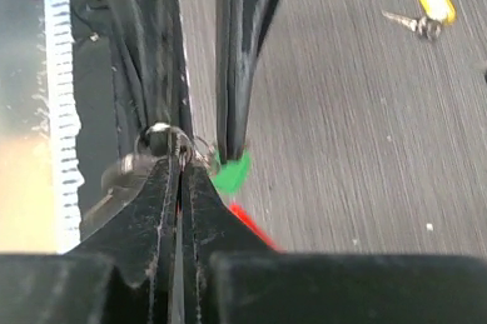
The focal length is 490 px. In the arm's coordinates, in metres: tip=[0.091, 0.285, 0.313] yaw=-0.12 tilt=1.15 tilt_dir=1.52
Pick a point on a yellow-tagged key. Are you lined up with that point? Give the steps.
Yellow-tagged key: pixel (438, 8)
Where the gripper would land if it went straight down: (240, 224)
Error right in the image ≈ 0.185 m
Error up in the image ≈ 0.192 m
Image right, in the arm's axes = (cos(yaw), sin(yaw)) = (cos(-0.12), sin(-0.12)) = (0.993, -0.120)
Image up, in the arm's axes = (-sin(yaw), cos(yaw)) = (0.120, 0.993)
Move = error right × image right + error up × image up = 0.185 × (0.993, -0.120) + 0.192 × (0.120, 0.993) = (0.207, 0.168) m
Target = tip + move = (0.091, 0.285) + (0.207, 0.168) = (0.298, 0.453) m
Distance to move = √(0.207² + 0.168²) = 0.267 m
Lined up (within 0.02 m)? 0.267 ≥ 0.02, so no
